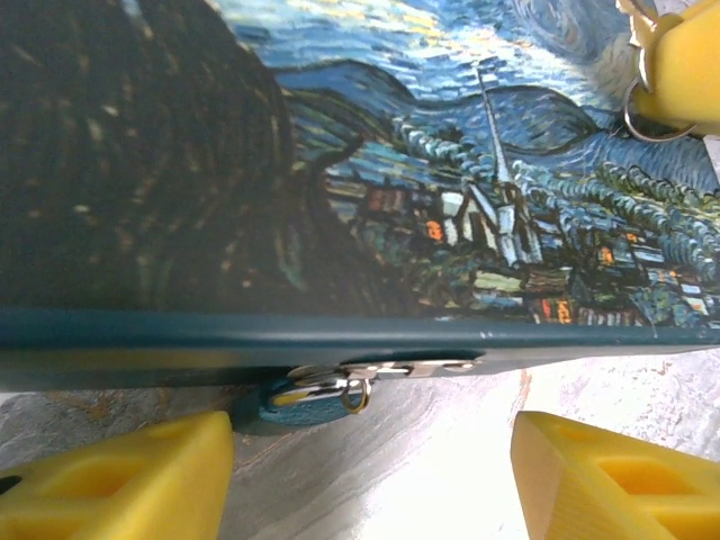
Which has the larger depth value, the worktop seen at <473, 411> or the point at <203, 154>? Answer: The worktop seen at <473, 411>.
Which is closer: the point at <565, 237>, the point at <102, 396>? Answer: The point at <565, 237>.
depth from camera for the padlock seen at <317, 389> Answer: About 8.0 cm.
